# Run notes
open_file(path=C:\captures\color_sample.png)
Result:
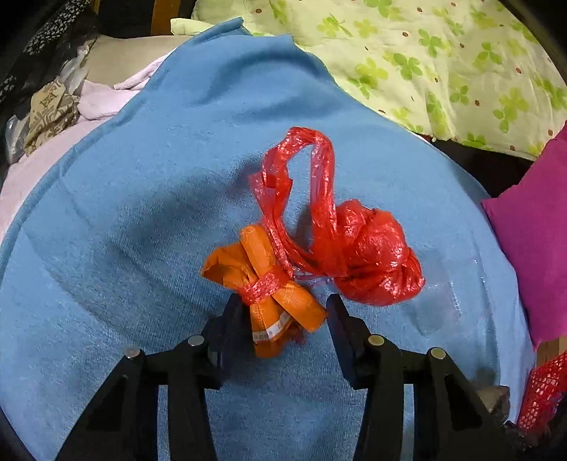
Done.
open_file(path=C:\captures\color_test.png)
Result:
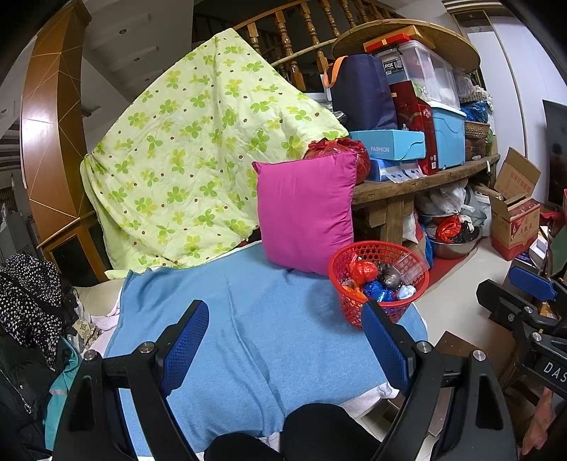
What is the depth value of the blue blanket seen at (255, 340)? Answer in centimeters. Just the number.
49.6
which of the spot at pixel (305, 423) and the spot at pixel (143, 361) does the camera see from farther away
spot at pixel (305, 423)
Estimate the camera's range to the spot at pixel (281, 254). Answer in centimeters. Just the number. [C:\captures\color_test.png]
72.0
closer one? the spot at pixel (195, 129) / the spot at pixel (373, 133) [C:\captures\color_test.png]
spot at pixel (373, 133)
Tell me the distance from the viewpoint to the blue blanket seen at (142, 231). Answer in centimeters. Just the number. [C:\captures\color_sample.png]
12.1
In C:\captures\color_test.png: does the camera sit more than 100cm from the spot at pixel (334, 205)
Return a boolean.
false
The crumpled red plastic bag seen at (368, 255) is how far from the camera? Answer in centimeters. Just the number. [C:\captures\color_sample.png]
11.2
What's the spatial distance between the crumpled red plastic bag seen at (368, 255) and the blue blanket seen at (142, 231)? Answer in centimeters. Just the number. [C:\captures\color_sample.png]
14.0
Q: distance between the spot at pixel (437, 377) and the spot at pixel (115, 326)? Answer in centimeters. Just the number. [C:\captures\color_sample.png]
15.3
